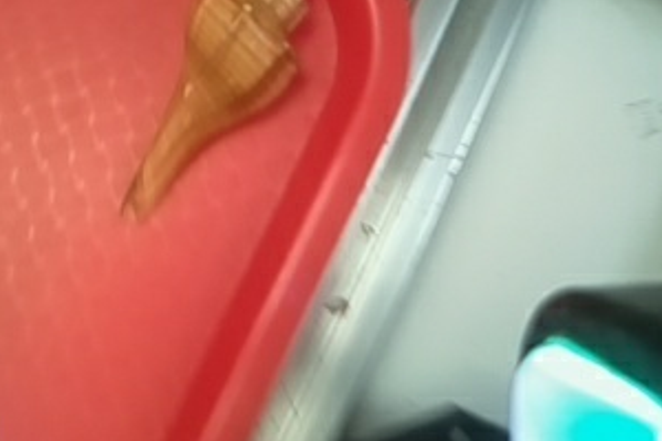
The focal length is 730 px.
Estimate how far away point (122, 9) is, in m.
0.205
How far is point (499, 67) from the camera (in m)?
0.194
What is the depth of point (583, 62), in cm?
21.7
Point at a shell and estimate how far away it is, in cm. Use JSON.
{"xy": [239, 67], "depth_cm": 18.4}
